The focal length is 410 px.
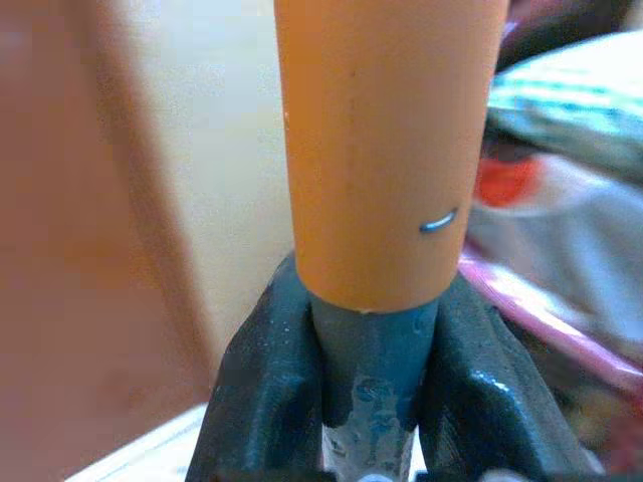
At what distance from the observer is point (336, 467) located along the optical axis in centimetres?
8.4

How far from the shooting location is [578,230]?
24.02 inches

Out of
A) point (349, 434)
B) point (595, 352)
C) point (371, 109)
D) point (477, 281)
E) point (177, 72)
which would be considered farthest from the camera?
point (477, 281)

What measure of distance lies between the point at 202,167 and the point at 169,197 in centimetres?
6.6

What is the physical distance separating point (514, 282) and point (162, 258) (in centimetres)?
60.0

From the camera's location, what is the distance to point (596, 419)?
73.4 centimetres

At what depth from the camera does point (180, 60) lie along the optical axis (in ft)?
1.647

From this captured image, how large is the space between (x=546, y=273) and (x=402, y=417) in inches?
27.39

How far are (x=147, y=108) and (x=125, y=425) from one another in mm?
634

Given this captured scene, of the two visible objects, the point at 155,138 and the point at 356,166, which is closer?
the point at 356,166

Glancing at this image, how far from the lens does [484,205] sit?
0.732 metres

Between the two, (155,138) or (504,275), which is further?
(504,275)

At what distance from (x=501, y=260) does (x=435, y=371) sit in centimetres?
73.8

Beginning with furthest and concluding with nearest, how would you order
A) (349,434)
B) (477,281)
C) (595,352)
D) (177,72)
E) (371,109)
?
1. (477,281)
2. (595,352)
3. (177,72)
4. (349,434)
5. (371,109)

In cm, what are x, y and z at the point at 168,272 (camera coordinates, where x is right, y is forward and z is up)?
(-26.0, 67.2, -5.0)

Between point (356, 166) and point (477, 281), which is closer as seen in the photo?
point (356, 166)

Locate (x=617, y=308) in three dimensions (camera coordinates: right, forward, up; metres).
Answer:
(0.428, 0.596, -0.098)

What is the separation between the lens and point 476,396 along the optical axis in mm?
59

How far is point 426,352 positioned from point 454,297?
0.011 m

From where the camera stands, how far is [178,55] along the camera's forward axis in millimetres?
498

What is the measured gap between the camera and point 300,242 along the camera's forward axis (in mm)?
61

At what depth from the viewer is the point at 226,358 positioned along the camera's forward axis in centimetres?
6.5

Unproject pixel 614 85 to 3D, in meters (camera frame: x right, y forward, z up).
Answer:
(0.382, 0.537, 0.207)
